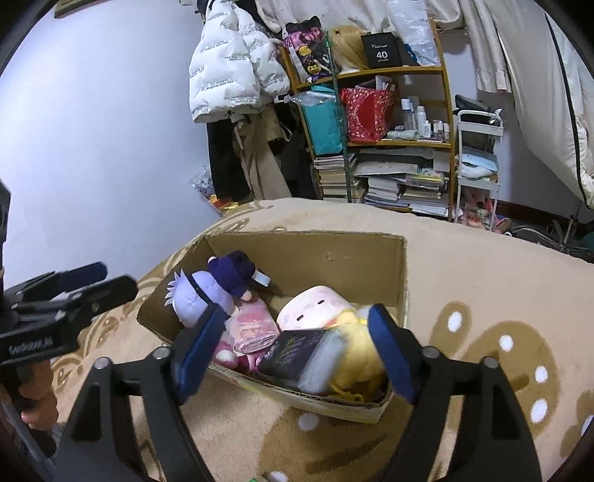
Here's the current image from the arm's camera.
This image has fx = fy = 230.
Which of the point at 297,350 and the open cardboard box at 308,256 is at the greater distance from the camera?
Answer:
The open cardboard box.
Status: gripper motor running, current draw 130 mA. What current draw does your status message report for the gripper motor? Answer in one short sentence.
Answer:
The gripper motor is drawing 130 mA.
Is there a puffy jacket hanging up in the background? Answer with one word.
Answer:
Yes
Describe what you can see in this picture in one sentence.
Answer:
A cardboard box holding plush toys and packets sits on a beige patterned blanket in front of your gripper, with hanging clothes and a cluttered shelf in the background.
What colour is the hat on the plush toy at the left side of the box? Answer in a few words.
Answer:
Dark purple or navy
